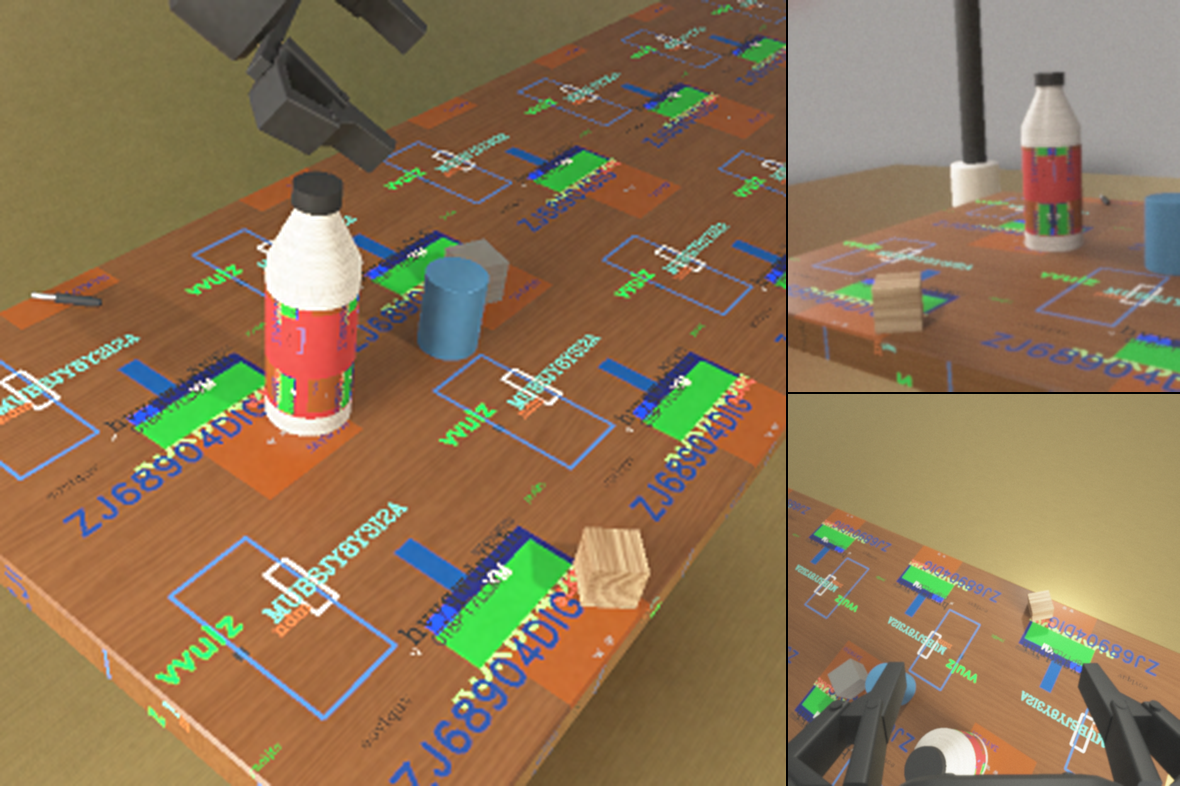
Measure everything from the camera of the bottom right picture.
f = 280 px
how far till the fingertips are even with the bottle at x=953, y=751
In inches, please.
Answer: 1.7 inches.
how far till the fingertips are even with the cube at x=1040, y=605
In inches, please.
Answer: 9.8 inches.
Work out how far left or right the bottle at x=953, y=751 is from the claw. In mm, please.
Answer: 31 millimeters to the left.
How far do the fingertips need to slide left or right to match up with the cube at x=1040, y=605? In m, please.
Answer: 0.084 meters to the right.
